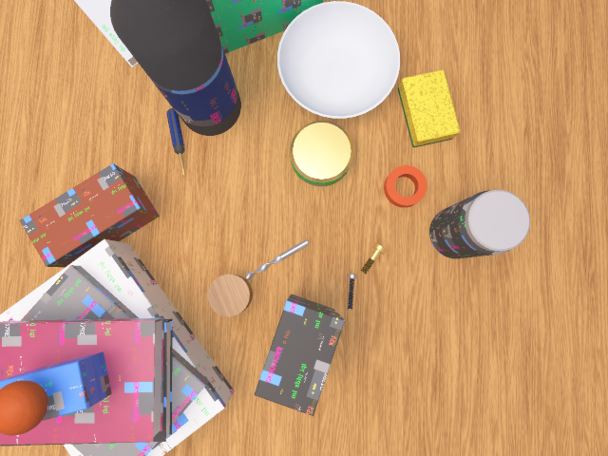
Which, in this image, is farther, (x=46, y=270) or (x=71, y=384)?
(x=46, y=270)

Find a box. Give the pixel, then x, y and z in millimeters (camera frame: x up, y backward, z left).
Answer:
(70,384), at (-138, -399, 206)

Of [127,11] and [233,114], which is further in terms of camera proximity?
[233,114]

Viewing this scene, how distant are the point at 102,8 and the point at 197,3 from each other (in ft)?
1.060

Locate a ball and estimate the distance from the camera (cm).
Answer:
[22, 407], 36.0 cm

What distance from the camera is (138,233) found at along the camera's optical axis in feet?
2.041

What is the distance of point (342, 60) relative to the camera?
0.646m

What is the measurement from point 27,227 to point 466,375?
0.590 m

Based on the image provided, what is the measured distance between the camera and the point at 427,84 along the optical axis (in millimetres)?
612

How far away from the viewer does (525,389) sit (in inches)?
23.66

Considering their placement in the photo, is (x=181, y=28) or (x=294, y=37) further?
(x=294, y=37)

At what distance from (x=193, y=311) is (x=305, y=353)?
22.6 centimetres

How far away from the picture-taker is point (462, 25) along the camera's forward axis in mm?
656

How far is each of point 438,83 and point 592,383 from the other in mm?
452

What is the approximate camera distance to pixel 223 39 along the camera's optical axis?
614mm

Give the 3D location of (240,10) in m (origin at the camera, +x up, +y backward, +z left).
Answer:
(0.273, -0.568, 0.080)

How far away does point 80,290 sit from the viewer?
512 millimetres

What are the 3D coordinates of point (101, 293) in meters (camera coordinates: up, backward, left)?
(-0.074, -0.513, 0.231)

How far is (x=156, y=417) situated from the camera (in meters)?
0.462
